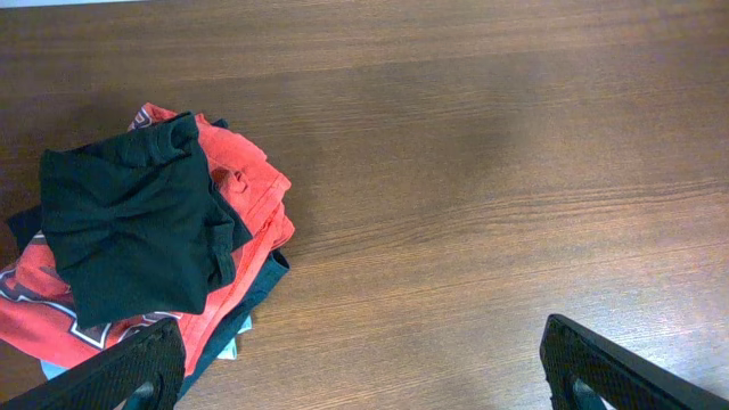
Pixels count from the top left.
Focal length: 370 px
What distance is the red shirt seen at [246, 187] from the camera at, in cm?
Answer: 37.1
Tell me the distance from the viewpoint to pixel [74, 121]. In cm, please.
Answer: 48.8
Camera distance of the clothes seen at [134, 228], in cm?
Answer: 31.5
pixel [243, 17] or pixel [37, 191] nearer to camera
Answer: pixel [37, 191]
